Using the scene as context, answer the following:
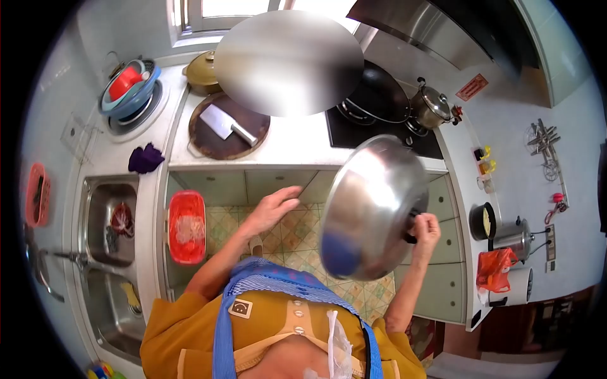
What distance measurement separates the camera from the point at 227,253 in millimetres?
340

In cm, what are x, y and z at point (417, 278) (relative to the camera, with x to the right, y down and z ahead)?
(22.8, 20.8, 36.8)

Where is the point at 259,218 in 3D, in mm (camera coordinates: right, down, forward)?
(-113, 60, 367)

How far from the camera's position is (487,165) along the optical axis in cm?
105.4

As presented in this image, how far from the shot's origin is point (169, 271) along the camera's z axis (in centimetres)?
48.8

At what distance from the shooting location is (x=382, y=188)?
383 millimetres

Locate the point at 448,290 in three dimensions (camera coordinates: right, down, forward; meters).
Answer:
(0.879, 0.689, 0.954)

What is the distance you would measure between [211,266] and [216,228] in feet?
3.378

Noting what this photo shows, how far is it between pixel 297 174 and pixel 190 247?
583mm

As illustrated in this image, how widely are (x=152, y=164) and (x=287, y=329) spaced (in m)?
0.676

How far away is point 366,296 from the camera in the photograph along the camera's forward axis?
1379 mm

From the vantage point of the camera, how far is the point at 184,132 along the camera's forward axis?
24.04 inches

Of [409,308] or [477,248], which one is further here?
[477,248]

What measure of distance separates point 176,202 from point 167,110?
0.370m

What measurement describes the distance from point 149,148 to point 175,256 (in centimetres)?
40.6

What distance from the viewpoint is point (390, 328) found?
0.342m

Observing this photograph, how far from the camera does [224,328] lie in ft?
0.517

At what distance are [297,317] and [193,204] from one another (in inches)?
24.85

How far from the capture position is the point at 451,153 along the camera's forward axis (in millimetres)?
1273
